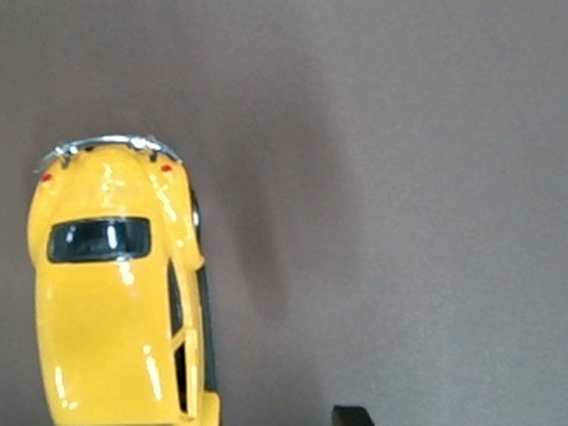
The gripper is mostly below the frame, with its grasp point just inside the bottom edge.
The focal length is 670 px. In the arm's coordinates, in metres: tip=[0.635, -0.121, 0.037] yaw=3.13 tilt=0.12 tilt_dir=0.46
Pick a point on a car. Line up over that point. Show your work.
Car: at (126, 338)
Going straight down, the gripper lands at: (143, 413)
Gap right in the picture: about -0.004 m
Gap up in the picture: about 0.019 m
Picture right, in the arm's axes = (cos(yaw), sin(yaw)) = (cos(3.13), sin(3.13)) = (-1.000, 0.012)
Picture up, in the arm's axes = (-sin(yaw), cos(yaw)) = (-0.012, -1.000)
Move = gap right * picture right + gap up * picture up = -0.004 * (-1.000, 0.012) + 0.019 * (-0.012, -1.000) = (0.004, -0.019) m
New position = tip + move = (0.635, -0.121) + (0.004, -0.019) = (0.639, -0.140) m
Length of the move = sqrt(0.004^2 + (-0.019)^2) = 0.019 m
Already lined up (within 0.02 m)? 0.019 < 0.02, so yes
